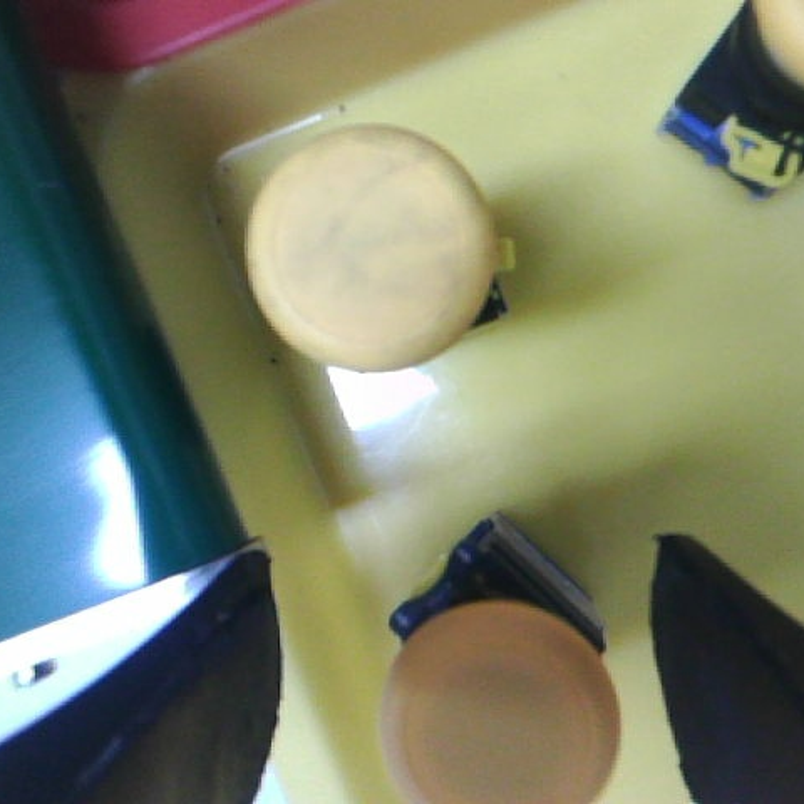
1. How should the TCP move, along its own three axes, to reach the yellow tray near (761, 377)?
7.4 cm to the right, 0.1 cm up and 9.3 cm forward, gripper frame.
